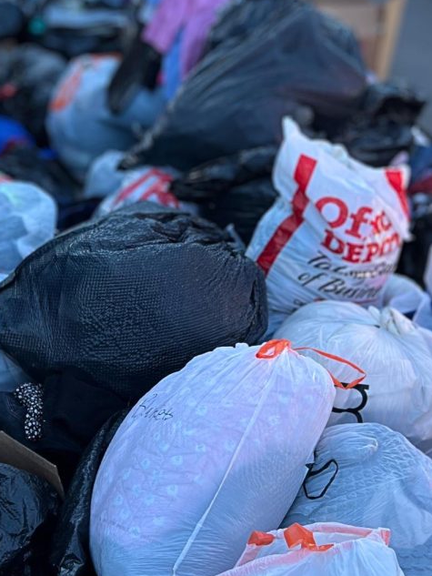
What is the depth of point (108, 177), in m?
3.611
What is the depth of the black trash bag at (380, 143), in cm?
344.3
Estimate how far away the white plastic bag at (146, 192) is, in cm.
313.3
